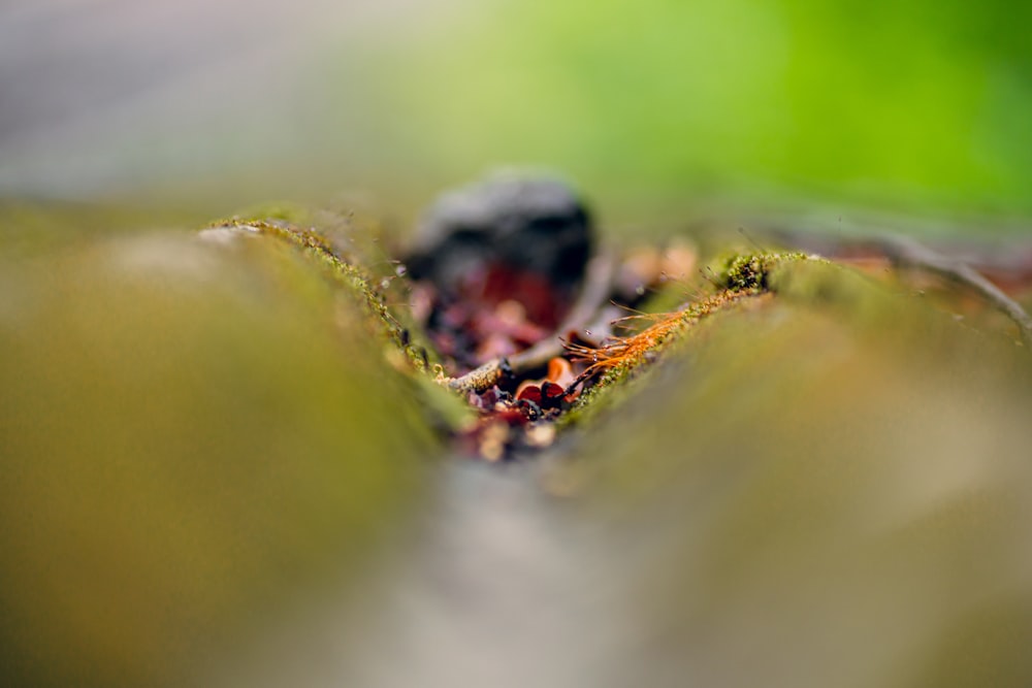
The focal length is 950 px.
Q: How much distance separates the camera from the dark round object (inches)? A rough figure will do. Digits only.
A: 6
